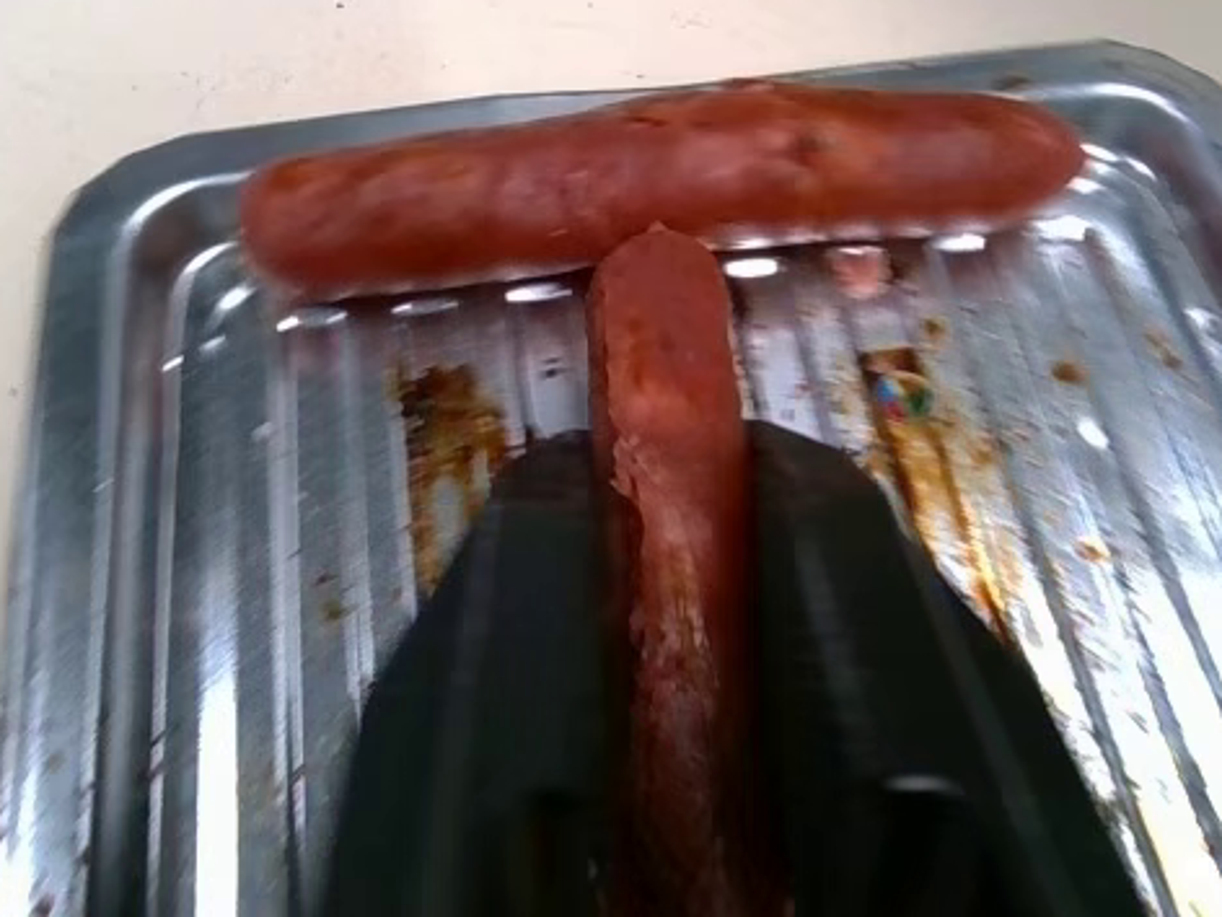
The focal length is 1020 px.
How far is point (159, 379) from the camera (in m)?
0.121
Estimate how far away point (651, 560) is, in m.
0.082
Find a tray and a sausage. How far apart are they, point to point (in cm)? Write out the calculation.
Tray: at (1174, 433), depth ≈ 12.1 cm
Sausage: at (741, 161), depth ≈ 11.6 cm
Gap across the image ≈ 6.1 cm
Depth gap = 12.1 − 11.6 = 0.5 cm
Straight-line distance = √(gap across the image² + depth gap²) = √(6.1² + 0.5²) = 6.1 cm
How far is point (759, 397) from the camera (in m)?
0.113
